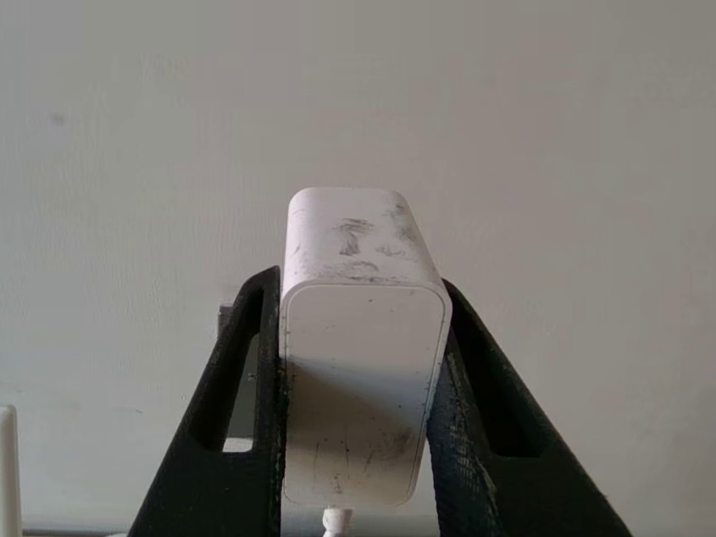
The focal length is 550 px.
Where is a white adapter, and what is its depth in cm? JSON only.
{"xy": [366, 303], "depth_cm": 9.2}
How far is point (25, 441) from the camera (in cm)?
32.3
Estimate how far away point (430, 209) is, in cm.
28.2
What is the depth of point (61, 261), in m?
0.27
